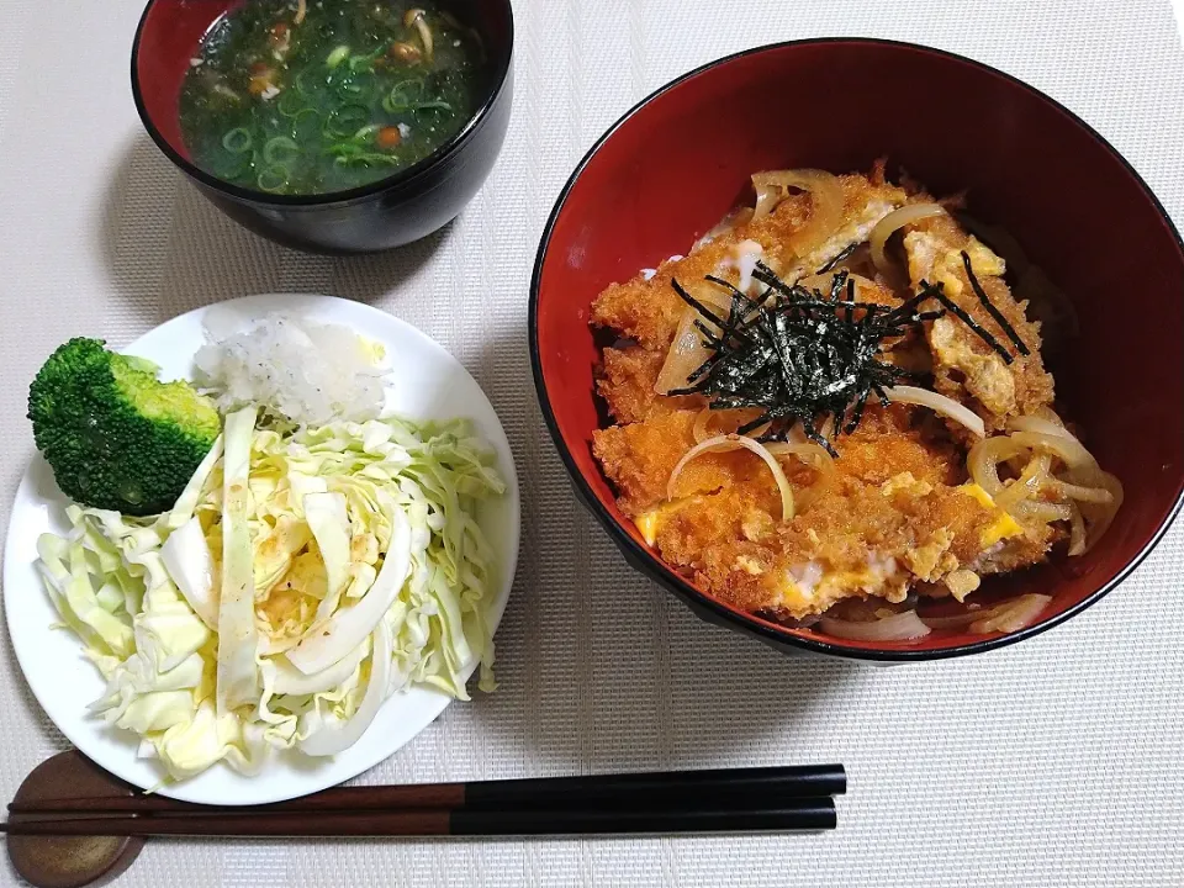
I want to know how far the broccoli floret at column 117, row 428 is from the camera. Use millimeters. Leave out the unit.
300
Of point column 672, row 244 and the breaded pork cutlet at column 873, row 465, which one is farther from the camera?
point column 672, row 244
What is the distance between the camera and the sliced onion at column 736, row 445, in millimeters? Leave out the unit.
278
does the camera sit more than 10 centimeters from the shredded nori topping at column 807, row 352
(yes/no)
yes
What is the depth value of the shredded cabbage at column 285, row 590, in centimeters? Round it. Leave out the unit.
31
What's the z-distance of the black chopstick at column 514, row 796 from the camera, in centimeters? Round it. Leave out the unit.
30
